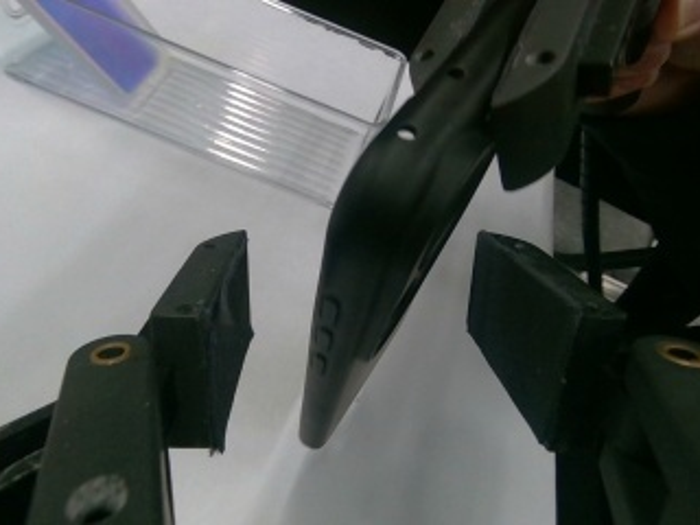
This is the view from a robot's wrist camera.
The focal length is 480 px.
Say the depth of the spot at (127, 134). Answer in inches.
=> 12.0in
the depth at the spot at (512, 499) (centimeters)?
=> 24.6cm
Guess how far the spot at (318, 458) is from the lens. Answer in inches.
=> 8.9in
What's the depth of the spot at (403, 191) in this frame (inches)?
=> 3.5in
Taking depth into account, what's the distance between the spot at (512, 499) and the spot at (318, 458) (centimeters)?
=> 10.3cm
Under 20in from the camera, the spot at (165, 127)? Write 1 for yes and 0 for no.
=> 1
